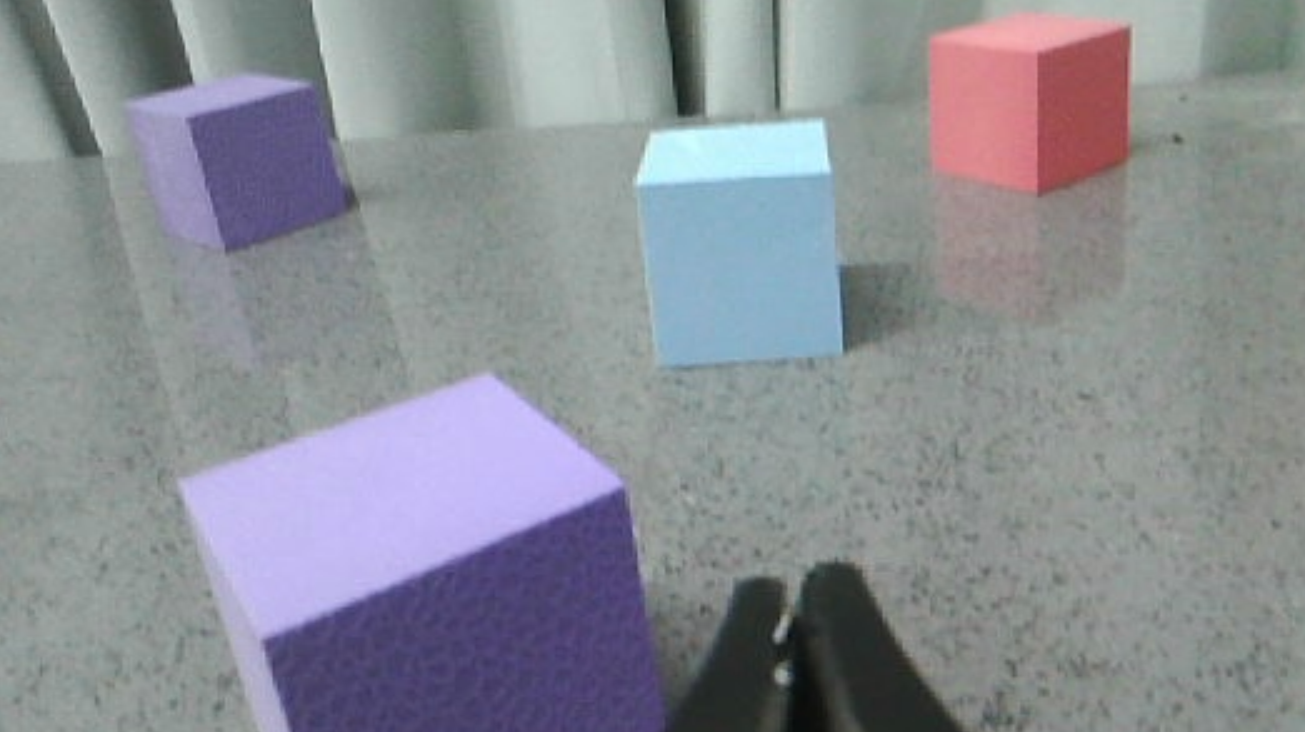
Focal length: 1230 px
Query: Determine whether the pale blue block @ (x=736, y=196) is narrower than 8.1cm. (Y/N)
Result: Y
